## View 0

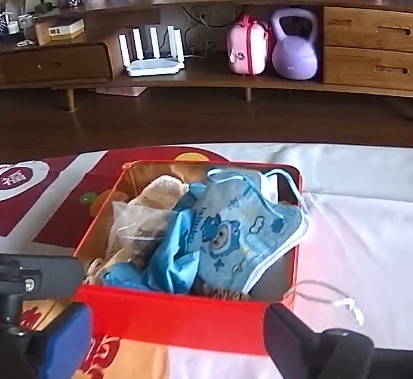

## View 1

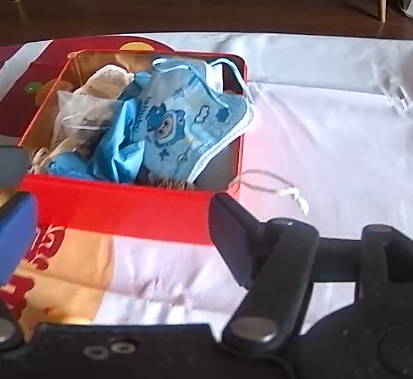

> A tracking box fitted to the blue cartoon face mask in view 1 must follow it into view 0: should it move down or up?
down
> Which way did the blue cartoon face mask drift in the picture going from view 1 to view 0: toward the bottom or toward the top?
toward the bottom
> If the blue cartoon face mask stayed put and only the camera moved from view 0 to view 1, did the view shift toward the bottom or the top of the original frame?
the bottom
